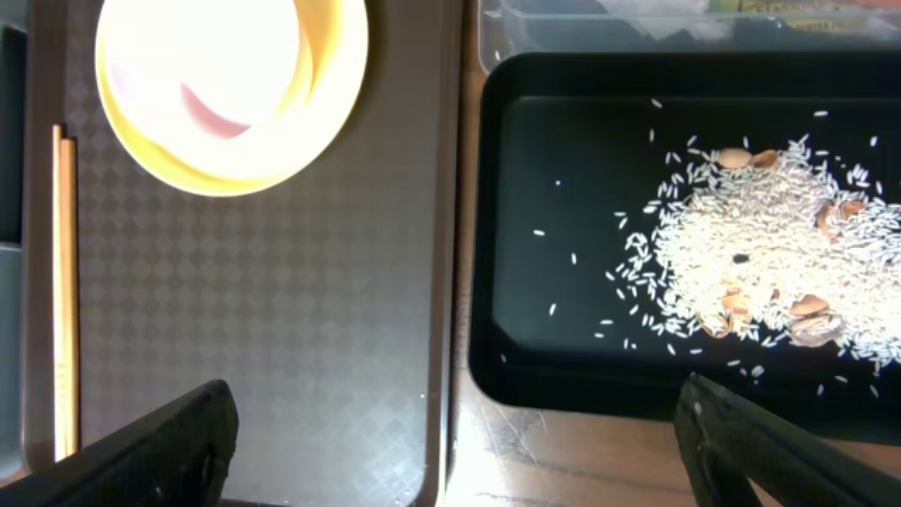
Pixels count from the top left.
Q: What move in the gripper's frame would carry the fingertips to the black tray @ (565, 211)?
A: Right: 7.0 cm, down: 2.1 cm, forward: 18.9 cm
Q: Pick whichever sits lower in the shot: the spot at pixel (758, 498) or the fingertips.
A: The spot at pixel (758, 498)
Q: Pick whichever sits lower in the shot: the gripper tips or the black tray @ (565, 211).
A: The gripper tips
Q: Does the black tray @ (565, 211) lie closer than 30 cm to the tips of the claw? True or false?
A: True
